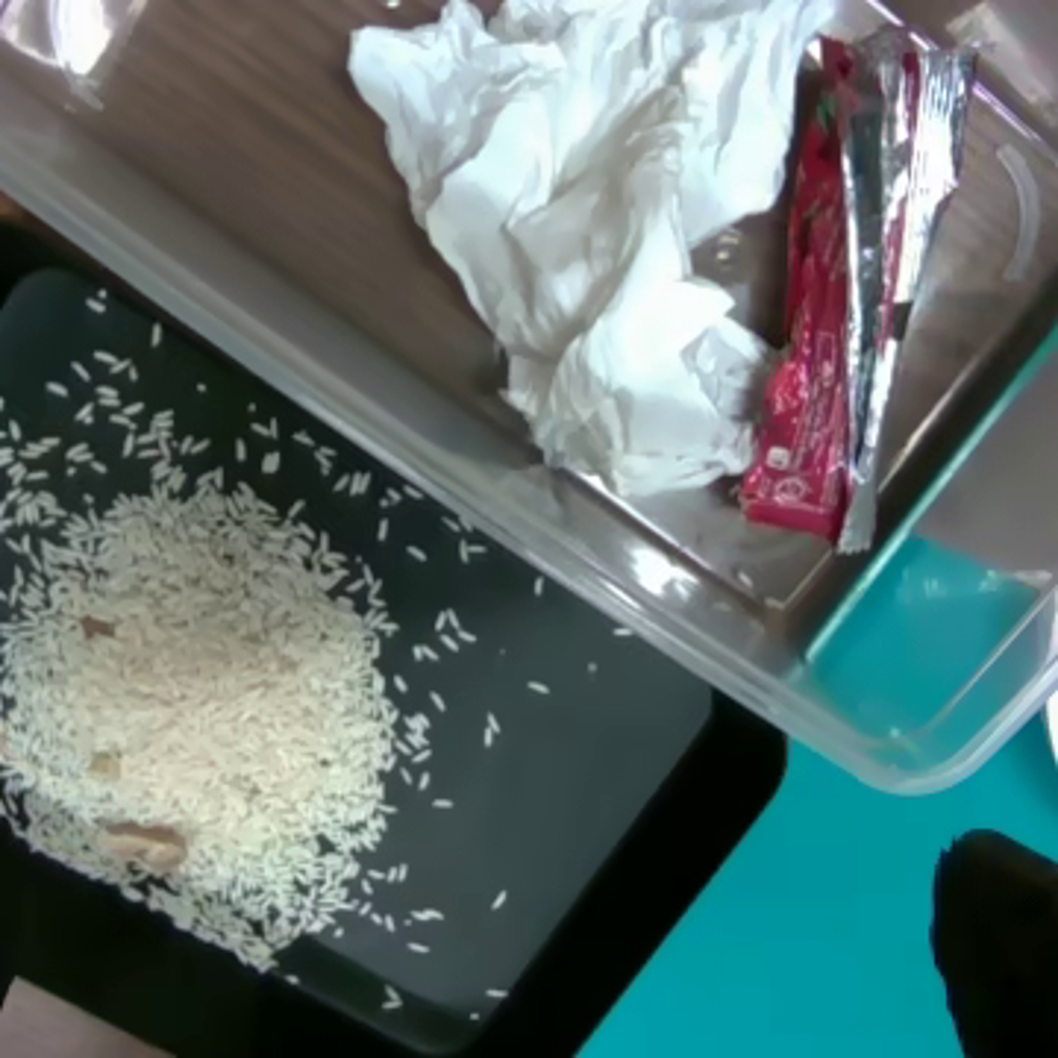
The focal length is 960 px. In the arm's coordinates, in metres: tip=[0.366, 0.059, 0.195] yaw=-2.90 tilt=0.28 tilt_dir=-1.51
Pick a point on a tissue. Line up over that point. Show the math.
Tissue: at (603, 204)
Spot straight below the gripper: (449, 529)
Gap right in the image ≈ 0.038 m
Gap up in the image ≈ 0.091 m
Image right, in the arm's axes = (cos(yaw), sin(yaw)) = (cos(-2.90), sin(-2.90)) = (-0.971, -0.239)
Image up, in the arm's axes = (-sin(yaw), cos(yaw)) = (0.239, -0.971)
Move = gap right × image right + gap up × image up = 0.038 × (-0.971, -0.239) + 0.091 × (0.239, -0.971) = (-0.015, -0.097) m
Goal = tip + move = (0.366, 0.059) + (-0.015, -0.097) = (0.351, -0.038) m
Length of the move = √((-0.015)² + (-0.097)²) = 0.098 m
Lined up before the move (within 0.02 m)? 0.098 ≥ 0.02, so no
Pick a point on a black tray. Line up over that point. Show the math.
Black tray: at (721, 768)
Spot straight below the gripper: (449, 529)
Gap right in the image ≈ 0.086 m
Gap up in the image ≈ -0.076 m
Image right, in the arm's axes = (cos(yaw), sin(yaw)) = (cos(-2.90), sin(-2.90)) = (-0.971, -0.239)
Image up, in the arm's axes = (-sin(yaw), cos(yaw)) = (0.239, -0.971)
Move = gap right × image right + gap up × image up = 0.086 × (-0.971, -0.239) + (-0.076) × (0.239, -0.971) = (-0.102, 0.053) m
Goal = tip + move = (0.366, 0.059) + (-0.102, 0.053) = (0.264, 0.112) m
Length of the move = √((-0.102)² + 0.053²) = 0.115 m
Lined up before the move (within 0.02 m)? 0.115 ≥ 0.02, so no
